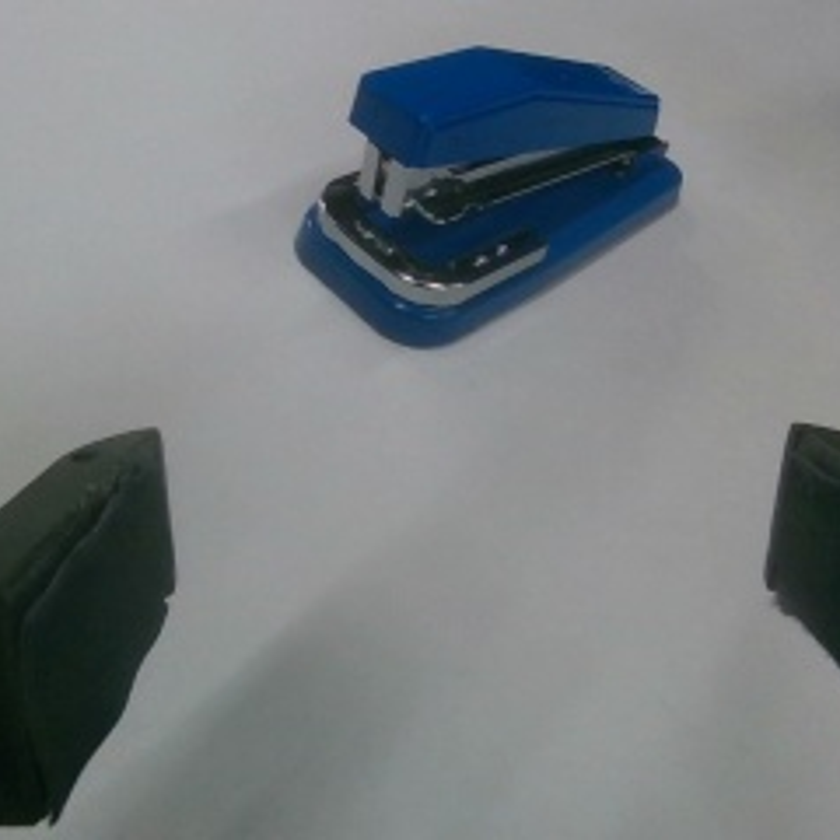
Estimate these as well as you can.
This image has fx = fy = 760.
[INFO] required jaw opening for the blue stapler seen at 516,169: 68 mm
